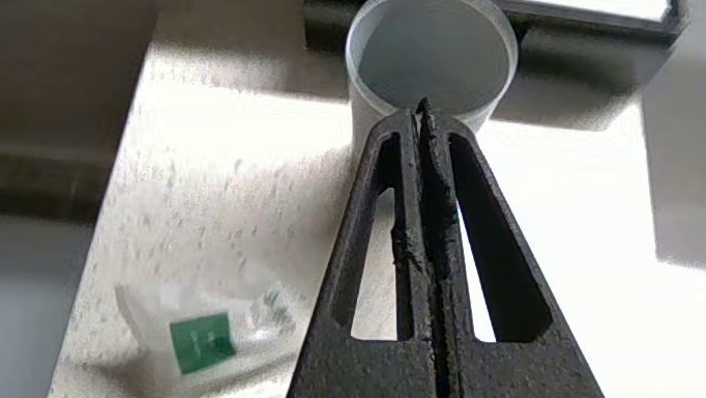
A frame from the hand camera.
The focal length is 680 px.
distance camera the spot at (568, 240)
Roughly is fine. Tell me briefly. The depth at the spot at (568, 240) is 38 cm.
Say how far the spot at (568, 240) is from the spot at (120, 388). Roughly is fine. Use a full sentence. The distance of the spot at (568, 240) from the spot at (120, 388) is about 25 cm.
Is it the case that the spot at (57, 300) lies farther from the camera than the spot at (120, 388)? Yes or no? Yes.
